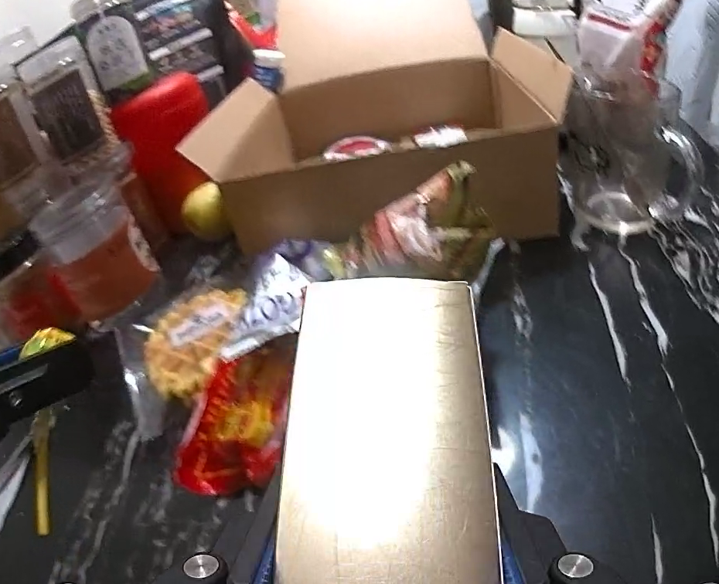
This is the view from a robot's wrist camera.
Input: Ranking the surface at [223, 96] and the surface at [659, 478] by distance from the camera, which comes out farther?
Output: the surface at [223, 96]
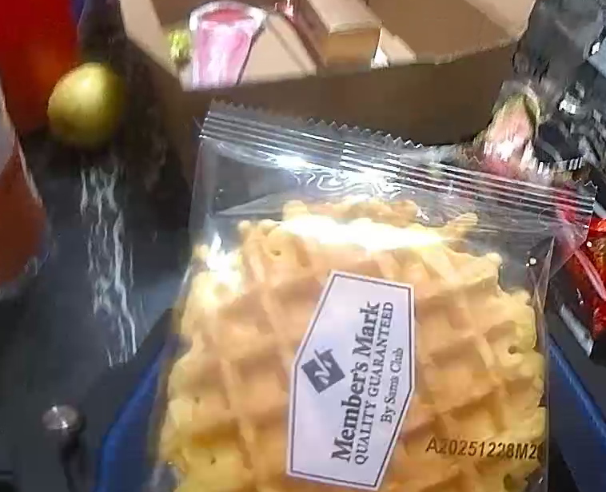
Input: Ranking the surface at [281, 455] and the surface at [602, 307] by distance from the camera, which comes out farther?
Output: the surface at [602, 307]
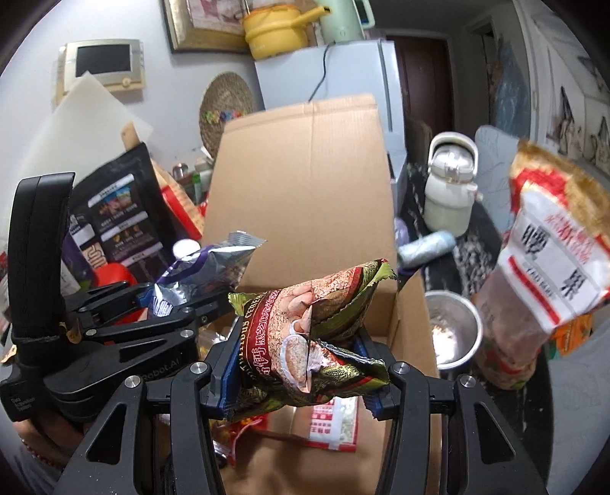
Input: Ranking the surface at [255, 155] and the surface at [408, 345] by distance from the camera, which comes out farther?
Output: the surface at [255, 155]
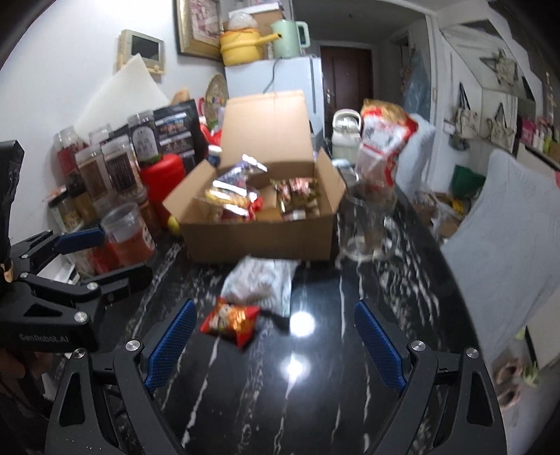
Input: Ranking the surface at [148, 289] and the surface at [290, 132] by distance from the camera, which comes out farther?
Output: the surface at [290, 132]
